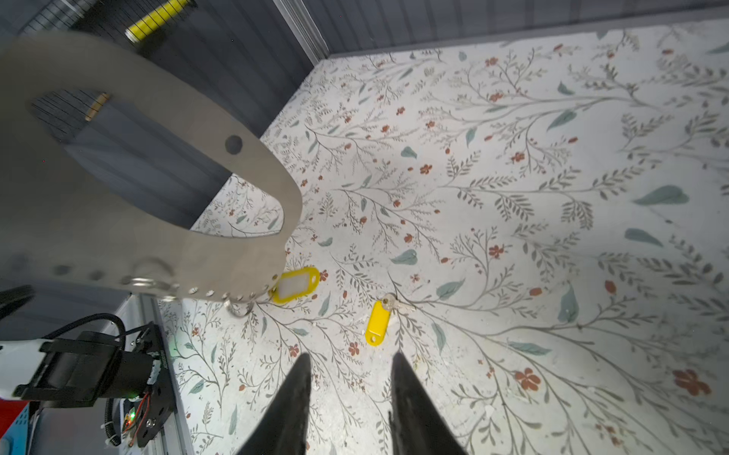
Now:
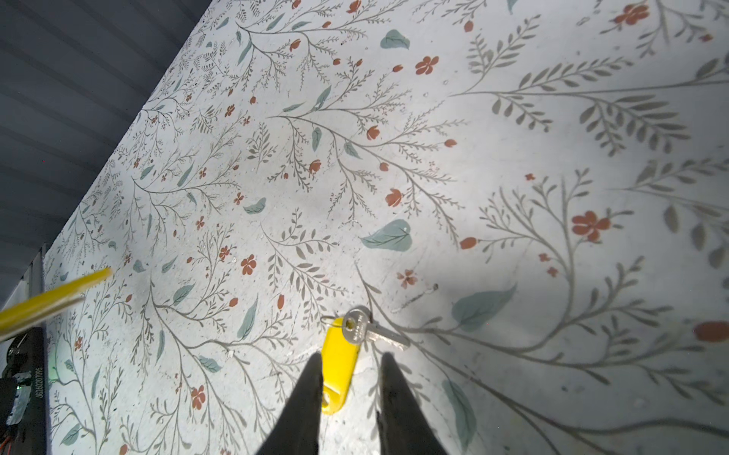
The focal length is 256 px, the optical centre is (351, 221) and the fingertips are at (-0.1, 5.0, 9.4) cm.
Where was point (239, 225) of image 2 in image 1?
[315, 253]
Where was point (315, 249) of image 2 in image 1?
[365, 265]
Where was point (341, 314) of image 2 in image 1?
[380, 298]
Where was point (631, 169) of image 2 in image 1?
[513, 227]
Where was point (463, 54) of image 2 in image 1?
[444, 165]
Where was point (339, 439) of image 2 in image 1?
[381, 357]
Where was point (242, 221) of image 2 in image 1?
[317, 251]
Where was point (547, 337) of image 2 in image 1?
[476, 299]
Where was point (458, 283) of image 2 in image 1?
[439, 279]
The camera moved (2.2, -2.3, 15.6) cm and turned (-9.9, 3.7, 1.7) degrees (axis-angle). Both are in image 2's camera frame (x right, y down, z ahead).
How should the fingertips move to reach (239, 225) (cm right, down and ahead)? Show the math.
Match in image 1: (315, 253)
Lens distortion: small
Corrected for the turn = (315, 253) rotated by (9.9, -3.7, -1.7) degrees = (299, 210)
Parallax in x = 299 - 239 = 60 px
Pixels from centre = 299 - 351 = -52 px
Depth = (focal length * move right - pixels from centre * move ahead) / parallax = (256 * 2.2 - (-52) * 15.6) / 60 = (563.2 - (-811.2)) / 60 = 1374.4 / 60 = 22.9 cm
Right of the camera = (x - centre x) * depth / focal length = (239 - 351) * 22.9 / 256 = -10.0 cm
Down from the camera = (y - centre y) * depth / focal length = (225 - 221) * 22.9 / 256 = 0.4 cm
Offset = (right, down, depth) - fingertips = (-10.0, 0.4, 22.9) - (-0.1, 5.0, 9.4) = (-9.9, -4.6, 13.5) cm
Would closing now pinch that exact spot? no
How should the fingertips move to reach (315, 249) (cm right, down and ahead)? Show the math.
Match in image 1: (365, 265)
Lens distortion: small
Corrected for the turn = (365, 265) rotated by (9.9, -3.7, -1.7) degrees = (349, 220)
Parallax in x = 349 - 315 = 34 px
Pixels from centre = 349 - 351 = -2 px
Depth = (focal length * move right - pixels from centre * move ahead) / parallax = (256 * 2.2 - (-2) * 15.6) / 34 = (563.2 - (-31.2)) / 34 = 594.4 / 34 = 17.5 cm
Right of the camera = (x - centre x) * depth / focal length = (315 - 351) * 17.5 / 256 = -2.5 cm
Down from the camera = (y - centre y) * depth / focal length = (249 - 221) * 17.5 / 256 = 1.9 cm
Offset = (right, down, depth) - fingertips = (-2.5, 1.9, 17.5) - (-0.1, 5.0, 9.4) = (-2.4, -3.1, 8.1) cm
Would closing now pinch that exact spot? no
